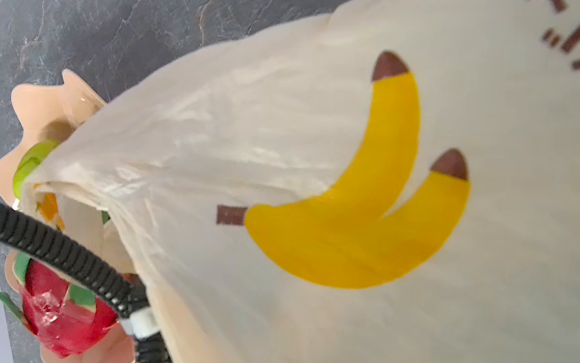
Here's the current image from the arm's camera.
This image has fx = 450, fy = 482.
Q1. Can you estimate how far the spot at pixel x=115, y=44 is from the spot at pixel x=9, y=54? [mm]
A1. ~223 millimeters

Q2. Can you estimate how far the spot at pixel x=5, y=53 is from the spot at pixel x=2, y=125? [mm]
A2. ~87 millimeters

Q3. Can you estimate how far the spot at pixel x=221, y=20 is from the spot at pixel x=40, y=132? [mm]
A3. ~193 millimeters

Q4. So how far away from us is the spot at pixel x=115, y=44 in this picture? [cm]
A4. ~38.7 centimeters

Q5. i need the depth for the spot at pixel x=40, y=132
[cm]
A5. ~37.6 centimeters

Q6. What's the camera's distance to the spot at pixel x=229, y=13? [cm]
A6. ~31.3 centimeters

